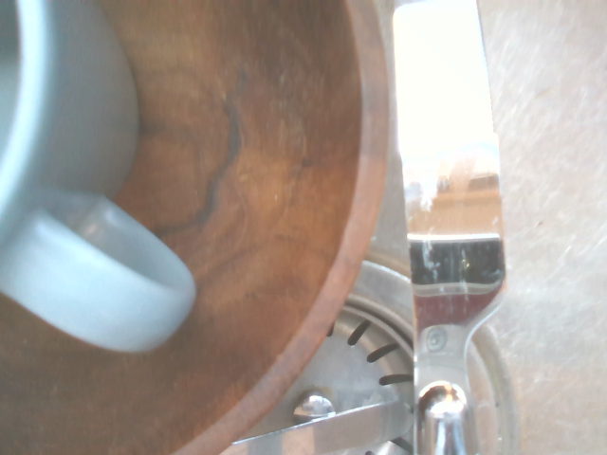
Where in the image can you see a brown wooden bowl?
(285,142)

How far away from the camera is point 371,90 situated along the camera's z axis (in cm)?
12.0

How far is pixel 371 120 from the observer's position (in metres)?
0.121

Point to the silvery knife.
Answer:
(451,190)

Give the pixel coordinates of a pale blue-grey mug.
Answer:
(85, 284)

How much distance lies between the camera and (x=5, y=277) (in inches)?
3.84

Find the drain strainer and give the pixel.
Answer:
[371,353]
